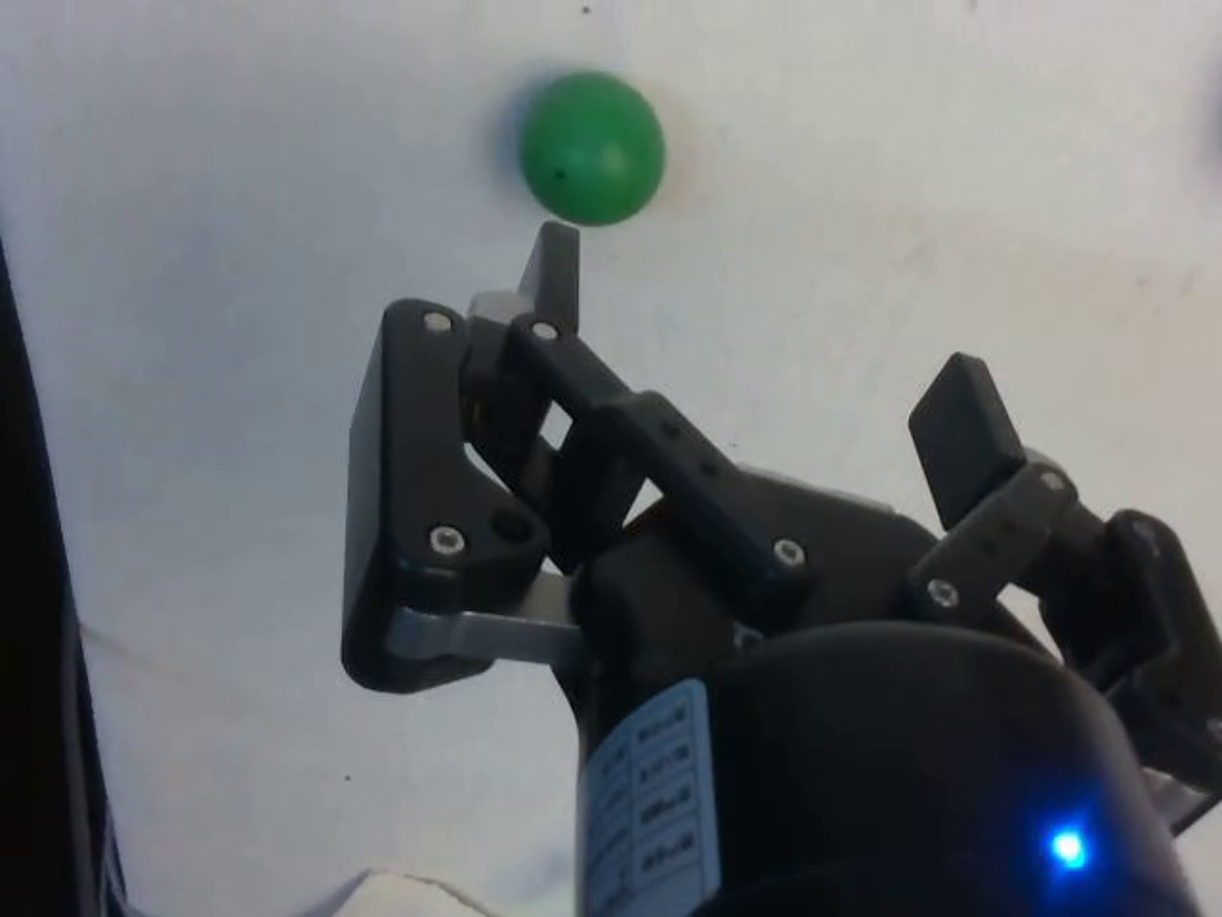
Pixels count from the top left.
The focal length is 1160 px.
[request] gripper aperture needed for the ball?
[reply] 43 millimeters
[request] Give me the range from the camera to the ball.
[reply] 332 millimeters
